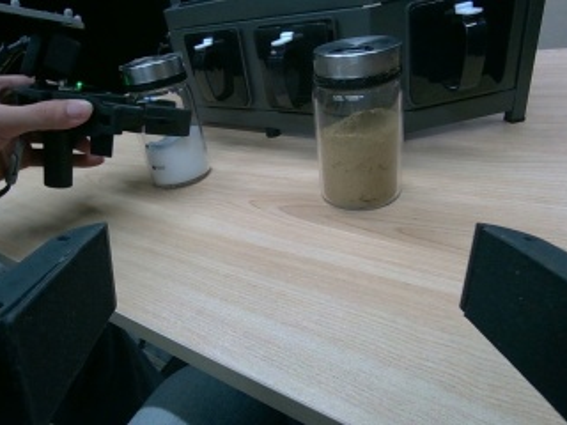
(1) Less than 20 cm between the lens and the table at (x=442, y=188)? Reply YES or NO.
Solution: NO
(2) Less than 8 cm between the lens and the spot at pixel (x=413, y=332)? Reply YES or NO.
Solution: NO
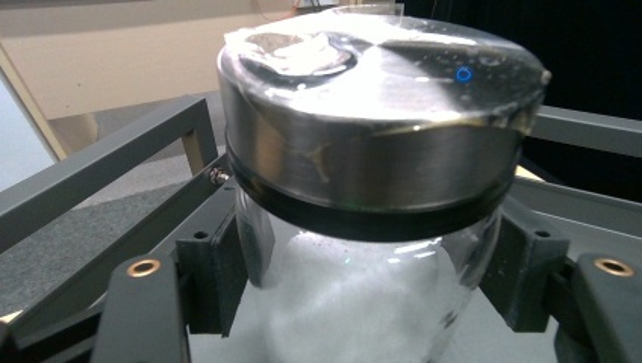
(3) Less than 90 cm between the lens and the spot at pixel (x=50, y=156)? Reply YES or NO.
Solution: NO
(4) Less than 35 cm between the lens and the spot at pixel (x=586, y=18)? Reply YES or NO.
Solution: NO
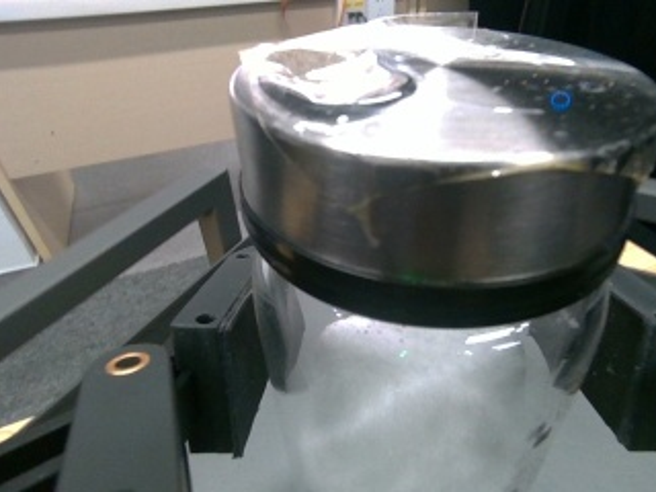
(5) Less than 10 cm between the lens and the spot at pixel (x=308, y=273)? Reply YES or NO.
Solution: YES
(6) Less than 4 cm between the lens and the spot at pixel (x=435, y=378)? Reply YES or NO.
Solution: NO
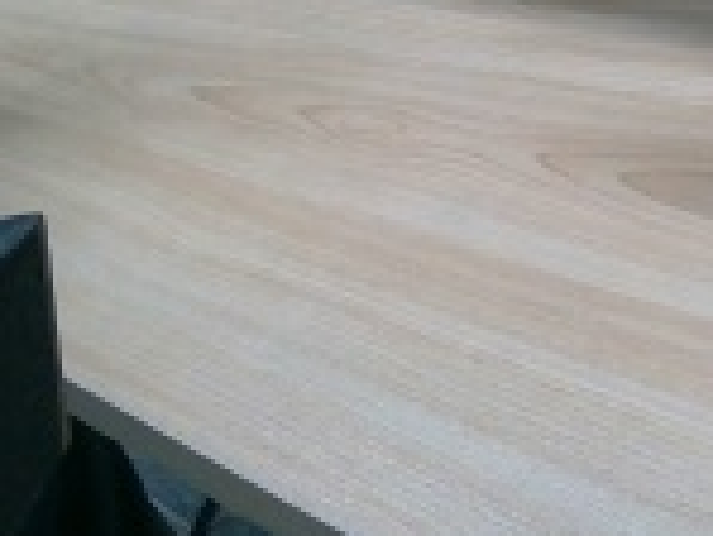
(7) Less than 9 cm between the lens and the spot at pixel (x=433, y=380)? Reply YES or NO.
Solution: NO
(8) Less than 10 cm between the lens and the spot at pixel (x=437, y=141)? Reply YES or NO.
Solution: NO
